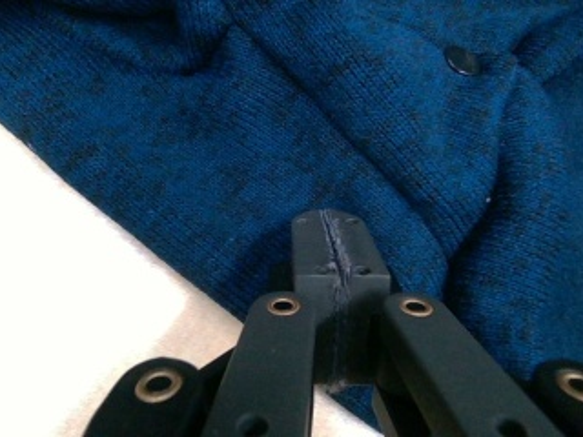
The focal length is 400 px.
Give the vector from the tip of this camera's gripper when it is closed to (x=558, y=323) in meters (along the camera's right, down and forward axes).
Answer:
(0.073, 0.025, 0.007)

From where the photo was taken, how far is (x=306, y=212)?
0.097 m

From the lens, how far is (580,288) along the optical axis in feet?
0.410

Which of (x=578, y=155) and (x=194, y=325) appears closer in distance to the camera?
(x=194, y=325)

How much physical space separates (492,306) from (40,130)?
12.4 centimetres

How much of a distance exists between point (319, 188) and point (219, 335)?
1.90 inches

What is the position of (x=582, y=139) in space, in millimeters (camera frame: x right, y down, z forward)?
(103, -28, 140)

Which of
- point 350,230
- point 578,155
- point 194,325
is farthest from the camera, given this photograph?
point 578,155

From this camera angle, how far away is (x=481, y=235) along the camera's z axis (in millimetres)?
104

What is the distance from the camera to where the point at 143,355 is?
103 millimetres

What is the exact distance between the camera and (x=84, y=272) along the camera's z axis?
0.105m

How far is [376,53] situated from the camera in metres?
0.100

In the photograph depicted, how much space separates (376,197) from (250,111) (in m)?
0.041

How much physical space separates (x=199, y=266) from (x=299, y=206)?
3.1 centimetres

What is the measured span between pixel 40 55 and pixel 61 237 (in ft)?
0.157

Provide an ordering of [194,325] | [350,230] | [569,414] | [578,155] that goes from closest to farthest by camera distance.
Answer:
1. [569,414]
2. [350,230]
3. [194,325]
4. [578,155]

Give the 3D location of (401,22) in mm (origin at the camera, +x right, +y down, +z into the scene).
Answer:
(33, -59, 119)

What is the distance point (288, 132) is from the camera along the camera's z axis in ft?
0.355

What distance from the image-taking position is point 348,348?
8.0cm

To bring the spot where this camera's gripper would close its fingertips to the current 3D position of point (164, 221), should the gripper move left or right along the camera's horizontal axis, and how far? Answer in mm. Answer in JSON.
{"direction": "left", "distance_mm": 42}

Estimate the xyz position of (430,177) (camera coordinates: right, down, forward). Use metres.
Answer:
(0.036, -0.011, 0.104)

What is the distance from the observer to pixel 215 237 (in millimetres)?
104

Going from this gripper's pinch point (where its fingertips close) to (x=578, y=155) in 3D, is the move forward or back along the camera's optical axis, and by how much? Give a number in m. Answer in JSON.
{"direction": "forward", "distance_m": 0.024}

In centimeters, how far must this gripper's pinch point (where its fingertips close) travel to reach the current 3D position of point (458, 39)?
7.9

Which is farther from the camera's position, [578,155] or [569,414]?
[578,155]

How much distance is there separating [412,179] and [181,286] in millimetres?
69

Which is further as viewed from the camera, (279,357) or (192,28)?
(192,28)
